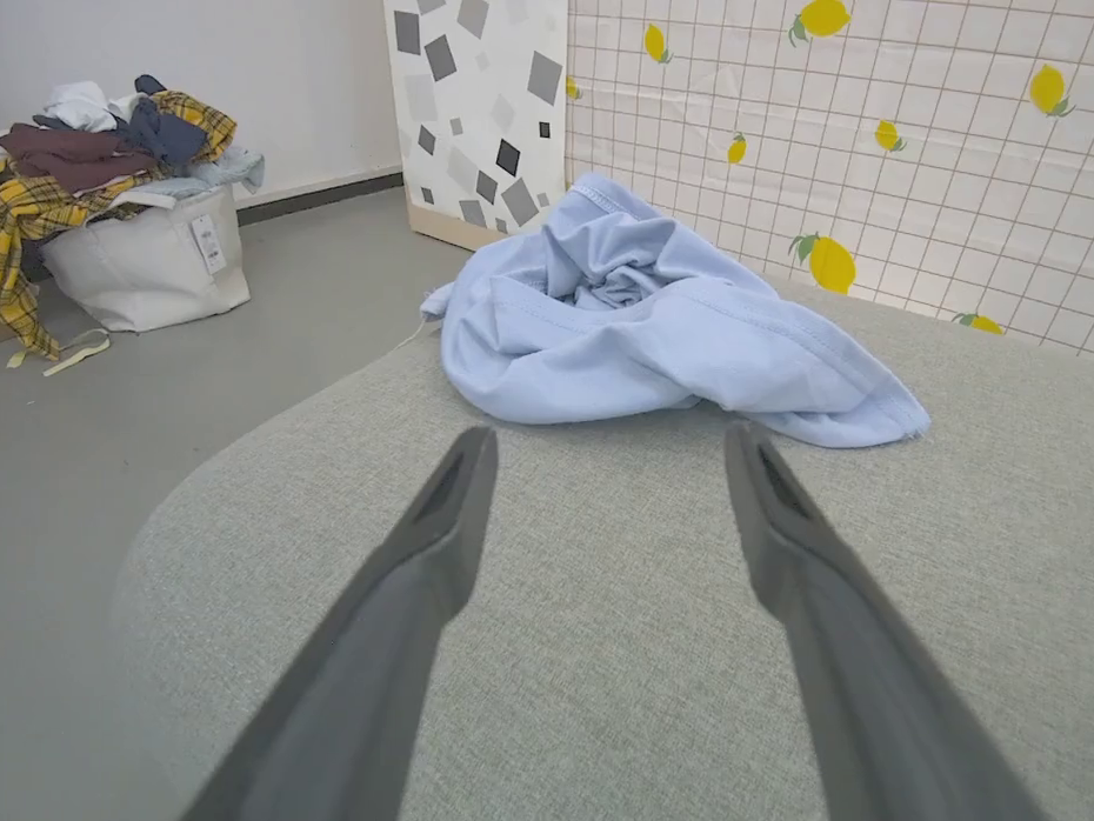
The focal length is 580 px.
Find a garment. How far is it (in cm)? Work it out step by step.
Pixel: (75, 157)
Edge pixels: (73, 192), (79, 131)
Apparent span = √((79 − 73)² + (192 − 131)²) = 61 px
Physical span ≈ 9.5 cm
Depth = focal length × physical span / apparent span = 580 × 9.5 / 61 = 90.3 cm
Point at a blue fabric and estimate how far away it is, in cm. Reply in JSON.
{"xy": [614, 321], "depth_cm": 28.8}
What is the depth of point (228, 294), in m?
1.16
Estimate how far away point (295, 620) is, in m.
0.22
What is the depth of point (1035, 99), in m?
0.68
